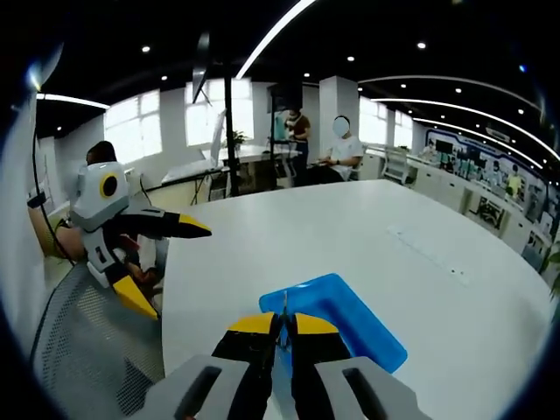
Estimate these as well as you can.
Which is farther away in this picture, the spot at pixel (262, 90) or the container at (350, 329)? spot at pixel (262, 90)
Is the spot at pixel (420, 109) located more distant from the camera compared to the spot at pixel (288, 138)? Write 1 for yes and 0 for no. 1
camera to the spot at pixel (253, 82) distance pls
Use m. 3.39
